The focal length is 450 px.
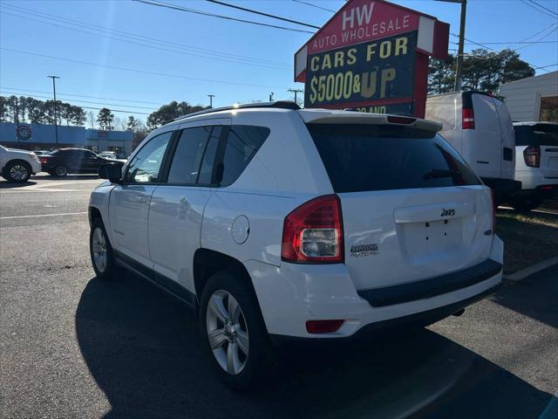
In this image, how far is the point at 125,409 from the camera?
2861 millimetres

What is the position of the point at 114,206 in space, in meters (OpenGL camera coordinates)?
(-1.83, 0.03, -4.99)

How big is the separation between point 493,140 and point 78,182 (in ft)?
59.4

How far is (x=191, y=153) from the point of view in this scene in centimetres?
390

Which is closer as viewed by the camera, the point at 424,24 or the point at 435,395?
the point at 435,395

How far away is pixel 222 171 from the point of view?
334 centimetres

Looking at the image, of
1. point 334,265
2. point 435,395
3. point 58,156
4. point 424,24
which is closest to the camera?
point 334,265

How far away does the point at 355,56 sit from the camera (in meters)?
8.81

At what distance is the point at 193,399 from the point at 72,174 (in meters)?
26.1

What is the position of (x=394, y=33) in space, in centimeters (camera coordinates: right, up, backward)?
(205, 312, -798)

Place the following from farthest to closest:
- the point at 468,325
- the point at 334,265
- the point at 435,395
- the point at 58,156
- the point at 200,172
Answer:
the point at 58,156 > the point at 468,325 > the point at 200,172 > the point at 435,395 > the point at 334,265

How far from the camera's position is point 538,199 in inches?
394

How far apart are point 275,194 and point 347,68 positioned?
22.8 ft

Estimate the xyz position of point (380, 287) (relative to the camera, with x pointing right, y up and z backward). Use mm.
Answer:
(599, -460, -2648)

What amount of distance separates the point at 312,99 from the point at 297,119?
712cm

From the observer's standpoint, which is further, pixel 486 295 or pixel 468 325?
pixel 468 325

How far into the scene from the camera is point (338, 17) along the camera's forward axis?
925cm

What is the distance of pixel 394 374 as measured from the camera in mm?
3305

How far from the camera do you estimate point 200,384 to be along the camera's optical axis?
318 cm

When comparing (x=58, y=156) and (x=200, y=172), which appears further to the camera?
(x=58, y=156)

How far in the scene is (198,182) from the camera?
11.8ft

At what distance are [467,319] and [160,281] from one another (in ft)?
9.76

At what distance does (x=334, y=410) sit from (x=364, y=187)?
4.67ft
